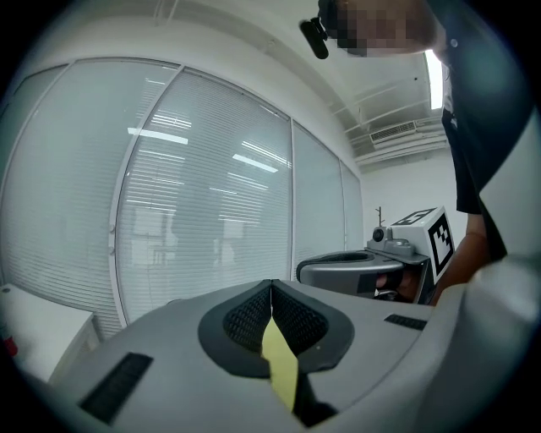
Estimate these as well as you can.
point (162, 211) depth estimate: 49.9 centimeters.
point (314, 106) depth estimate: 146.6 centimeters.
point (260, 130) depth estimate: 88.1 centimeters.
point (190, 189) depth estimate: 58.5 centimeters.
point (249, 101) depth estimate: 83.6 centimeters.
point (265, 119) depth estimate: 91.8 centimeters.
